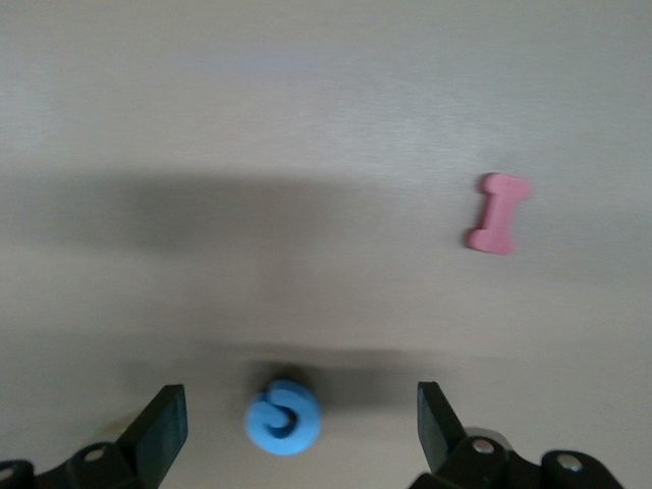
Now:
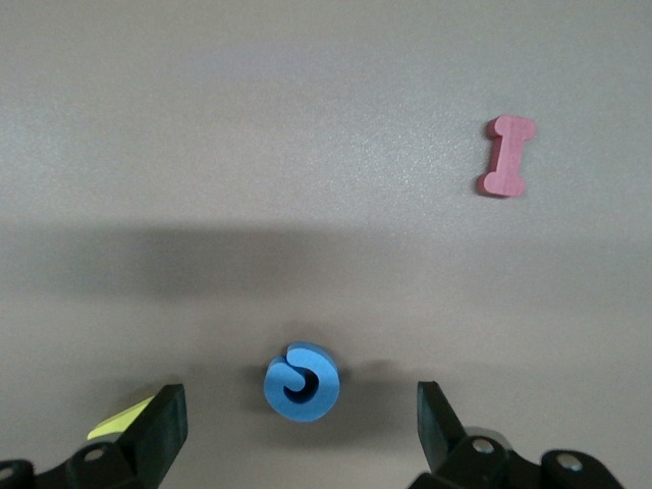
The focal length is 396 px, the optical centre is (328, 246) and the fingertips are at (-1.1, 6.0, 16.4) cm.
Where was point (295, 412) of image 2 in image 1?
[277, 445]
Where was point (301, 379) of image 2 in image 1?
[283, 417]
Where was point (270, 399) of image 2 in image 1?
[252, 434]
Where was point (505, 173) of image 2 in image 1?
[495, 231]
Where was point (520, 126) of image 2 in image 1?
[514, 186]
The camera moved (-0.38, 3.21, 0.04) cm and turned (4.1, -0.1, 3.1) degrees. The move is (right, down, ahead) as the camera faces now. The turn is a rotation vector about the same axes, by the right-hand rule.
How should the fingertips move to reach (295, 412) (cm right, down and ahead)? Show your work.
In image 1: (277, 445)
Lens distortion: small
Corrected for the turn = (277, 445) rotated by (-4.1, 0.1, -3.1) degrees = (288, 484)
Parallax in y = 484 - 412 = 72 px
Pixels from centre = 484 - 246 = 238 px
Depth = (focal length * move down - pixels from centre * move ahead) / parallax = (396 * 3.21 - 238 * 0.04) / 72 = (1271.16 - 9.52) / 72 = 1261.64 / 72 = 17.5 cm
Right of the camera = (x - centre x) * depth / focal length = (295 - 328) * 17.5 / 396 = -1.5 cm
Down from the camera = (y - centre y) * depth / focal length = (412 - 246) * 17.5 / 396 = 7.3 cm
Offset = (right, down, depth) - fingertips = (-1.5, 7.3, 17.5) - (-1.1, 6.0, 16.4) = (-0.4, 1.3, 1.1) cm
If I closed now, would that point be between the fingertips? maybe
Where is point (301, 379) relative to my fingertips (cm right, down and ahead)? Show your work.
In image 1: (283, 417)
Lens distortion: small
Corrected for the turn = (283, 417) rotated by (-4.1, 0.1, -3.1) degrees = (293, 454)
Parallax in y = 454 - 379 = 75 px
Pixels from centre = 454 - 246 = 208 px
Depth = (focal length * move down - pixels from centre * move ahead) / parallax = (396 * 3.21 - 208 * 0.04) / 75 = (1271.16 - 8.32) / 75 = 1262.84 / 75 = 16.8 cm
Right of the camera = (x - centre x) * depth / focal length = (301 - 328) * 16.8 / 396 = -1.1 cm
Down from the camera = (y - centre y) * depth / focal length = (379 - 246) * 16.8 / 396 = 5.6 cm
Offset = (right, down, depth) - fingertips = (-1.1, 5.6, 16.8) - (-1.1, 6.0, 16.4) = (0.0, -0.4, 0.4) cm
If I closed now, would that point be between the fingertips? yes
